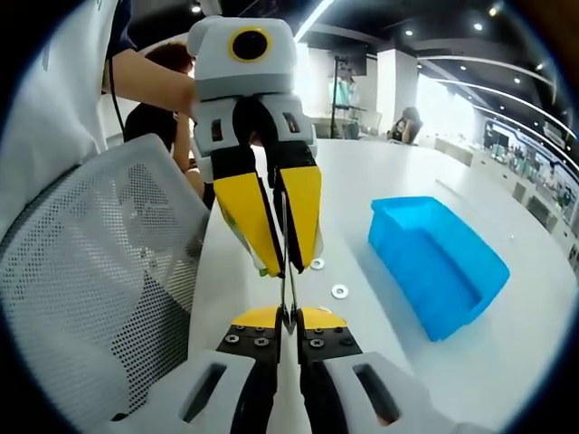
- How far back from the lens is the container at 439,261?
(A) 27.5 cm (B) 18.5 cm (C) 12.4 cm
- B
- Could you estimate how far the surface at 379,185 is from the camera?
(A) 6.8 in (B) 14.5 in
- B
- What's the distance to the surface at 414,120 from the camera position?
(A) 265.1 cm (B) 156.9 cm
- B
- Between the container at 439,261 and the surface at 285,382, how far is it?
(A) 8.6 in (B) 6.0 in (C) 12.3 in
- A
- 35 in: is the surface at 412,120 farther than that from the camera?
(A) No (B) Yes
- B
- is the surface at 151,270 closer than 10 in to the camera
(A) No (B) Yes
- B
